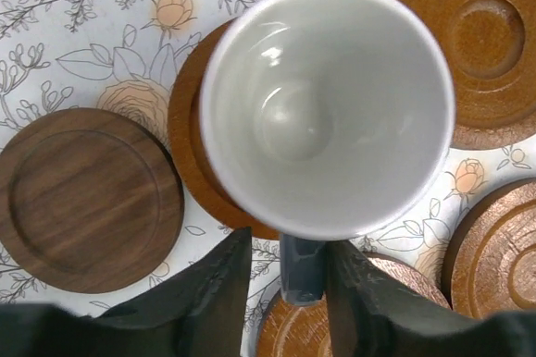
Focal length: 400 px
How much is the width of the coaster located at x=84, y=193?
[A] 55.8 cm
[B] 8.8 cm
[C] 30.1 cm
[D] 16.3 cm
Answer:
[B]
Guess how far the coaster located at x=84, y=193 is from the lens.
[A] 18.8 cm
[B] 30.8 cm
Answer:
[A]
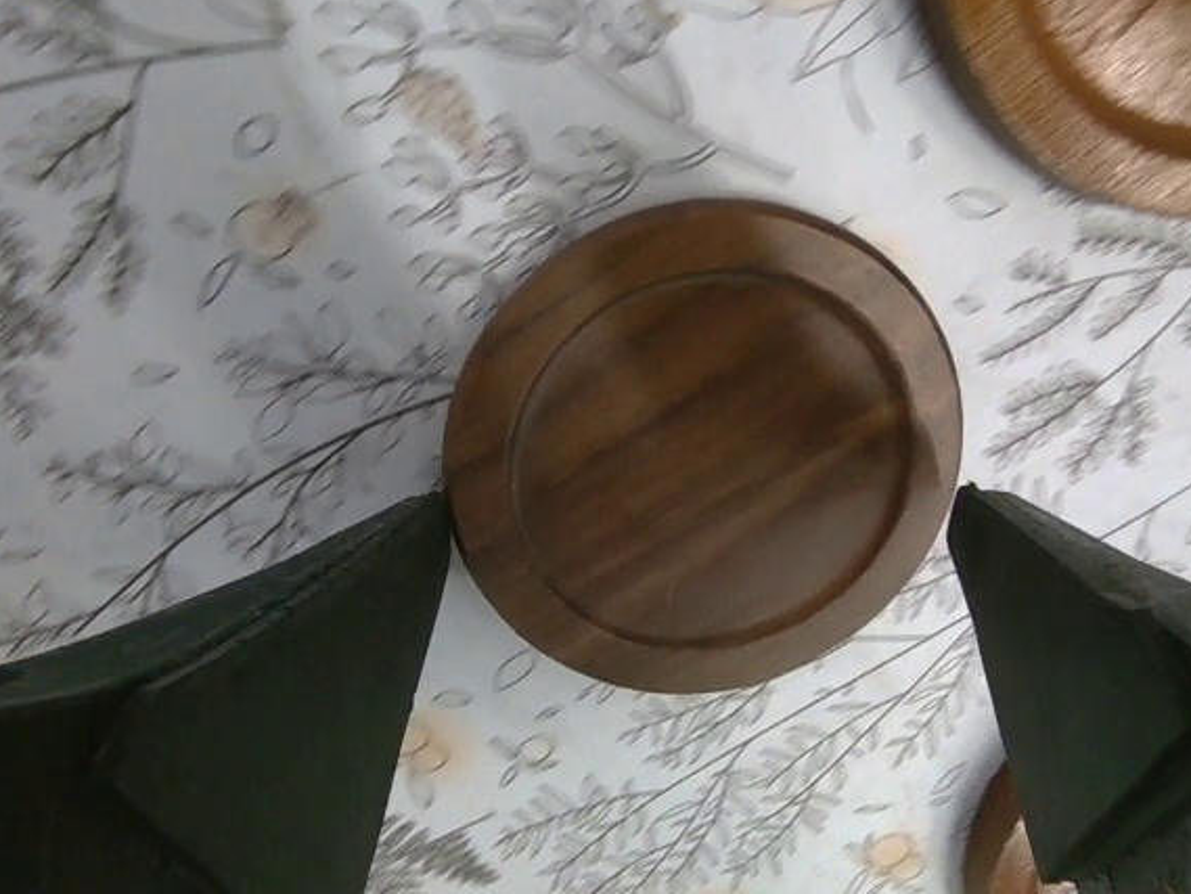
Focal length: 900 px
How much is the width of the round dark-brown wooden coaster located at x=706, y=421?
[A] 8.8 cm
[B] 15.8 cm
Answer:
[A]
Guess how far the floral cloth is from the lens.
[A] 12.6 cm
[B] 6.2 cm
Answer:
[A]
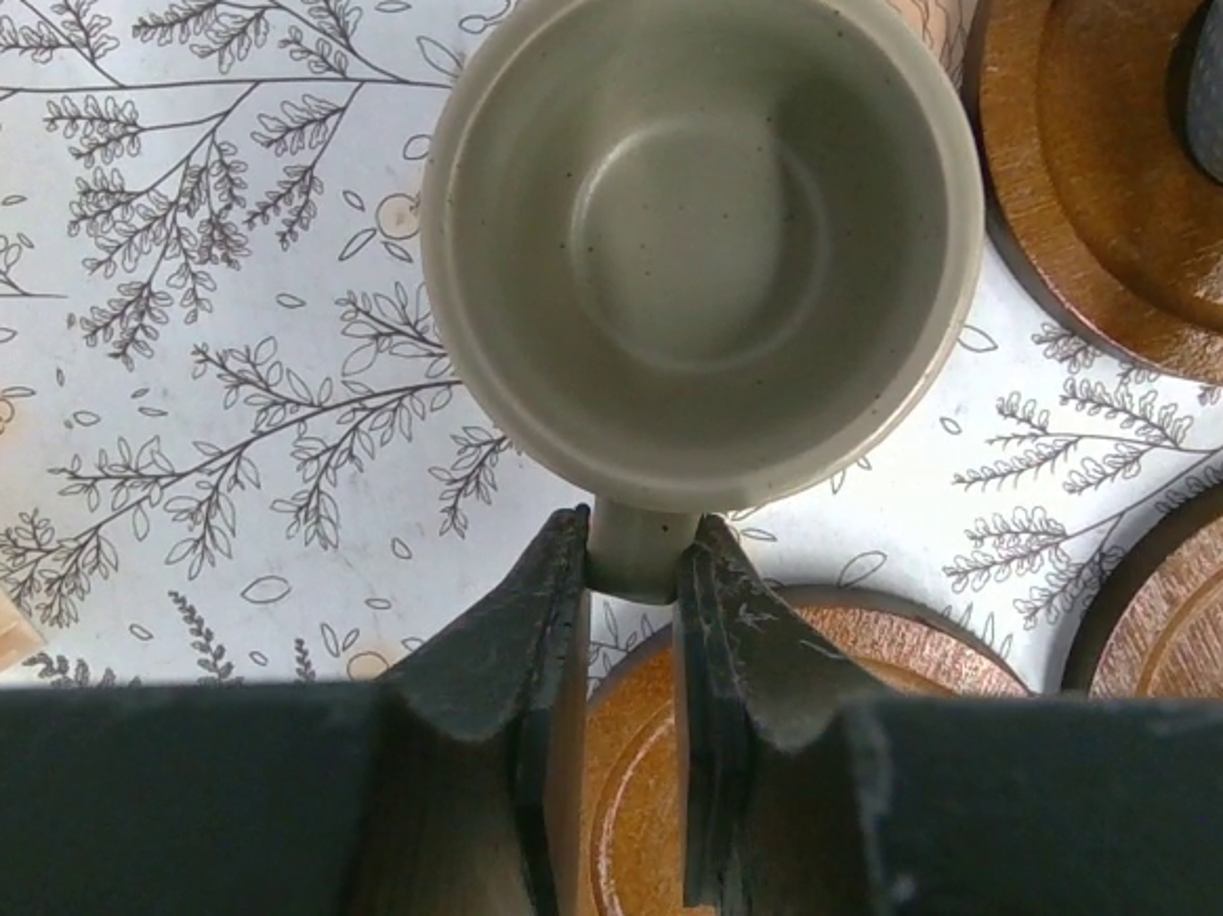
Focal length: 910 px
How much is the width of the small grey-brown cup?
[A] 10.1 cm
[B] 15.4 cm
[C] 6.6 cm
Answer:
[C]
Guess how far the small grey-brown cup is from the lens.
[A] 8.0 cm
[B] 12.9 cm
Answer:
[B]
